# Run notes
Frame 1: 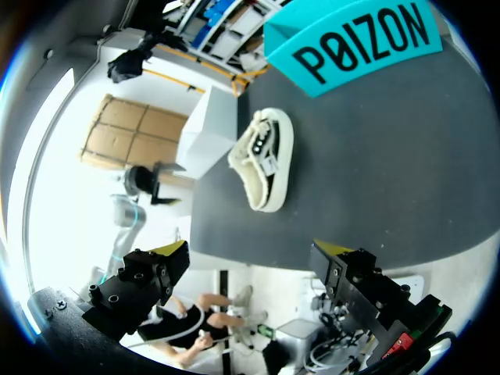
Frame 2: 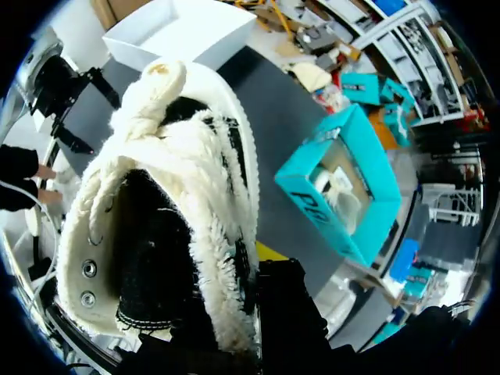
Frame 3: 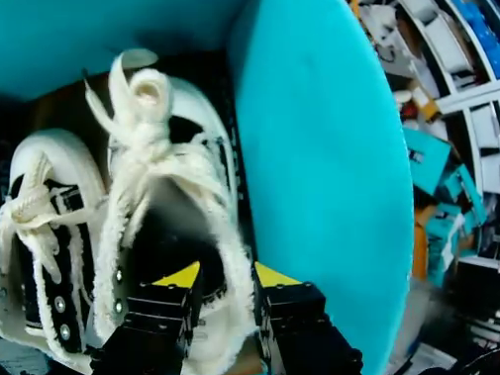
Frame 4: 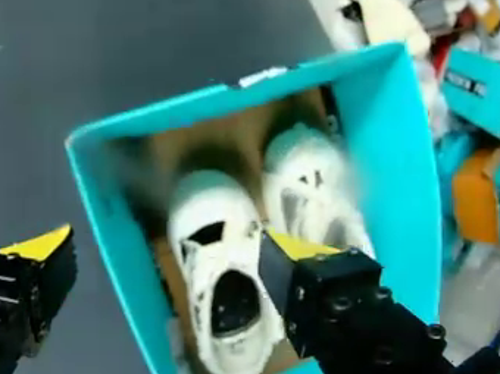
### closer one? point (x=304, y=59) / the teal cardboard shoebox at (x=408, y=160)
the teal cardboard shoebox at (x=408, y=160)

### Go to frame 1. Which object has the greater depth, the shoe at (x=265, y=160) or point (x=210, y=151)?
point (x=210, y=151)

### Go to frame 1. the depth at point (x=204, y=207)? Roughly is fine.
approx. 69 cm

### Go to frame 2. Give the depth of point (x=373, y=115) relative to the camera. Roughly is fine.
approx. 112 cm

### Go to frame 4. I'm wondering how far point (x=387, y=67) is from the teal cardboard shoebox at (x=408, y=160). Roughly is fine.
approx. 9 cm

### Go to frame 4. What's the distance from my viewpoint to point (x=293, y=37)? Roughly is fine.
approx. 35 cm

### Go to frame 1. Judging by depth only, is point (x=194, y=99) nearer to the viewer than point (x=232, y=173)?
no

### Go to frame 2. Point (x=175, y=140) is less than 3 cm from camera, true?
no

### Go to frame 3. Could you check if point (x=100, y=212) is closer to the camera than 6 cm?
no

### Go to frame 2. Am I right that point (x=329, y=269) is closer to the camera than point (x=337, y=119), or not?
no

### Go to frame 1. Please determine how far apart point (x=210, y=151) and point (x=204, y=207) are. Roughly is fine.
approx. 24 cm

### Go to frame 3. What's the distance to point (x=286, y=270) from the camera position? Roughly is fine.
approx. 13 cm

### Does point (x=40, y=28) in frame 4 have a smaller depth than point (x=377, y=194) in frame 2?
yes

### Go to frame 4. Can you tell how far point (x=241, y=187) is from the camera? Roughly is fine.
approx. 35 cm

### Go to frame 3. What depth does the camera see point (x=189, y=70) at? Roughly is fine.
approx. 17 cm

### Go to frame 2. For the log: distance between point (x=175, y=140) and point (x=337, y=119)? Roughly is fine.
approx. 44 cm

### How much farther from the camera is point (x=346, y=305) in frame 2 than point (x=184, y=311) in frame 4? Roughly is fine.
40 cm

